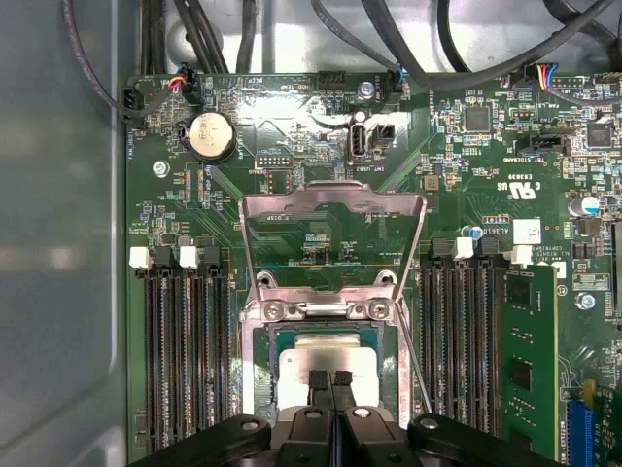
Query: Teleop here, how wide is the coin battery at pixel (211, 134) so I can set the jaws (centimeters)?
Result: 2.1 cm.
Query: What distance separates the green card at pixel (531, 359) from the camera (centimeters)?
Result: 15.3 cm.
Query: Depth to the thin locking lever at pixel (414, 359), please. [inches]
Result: 6.9 in.
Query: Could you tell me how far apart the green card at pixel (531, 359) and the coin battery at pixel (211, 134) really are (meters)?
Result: 0.163 m.
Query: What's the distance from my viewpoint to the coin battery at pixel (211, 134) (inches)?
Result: 6.7 in.
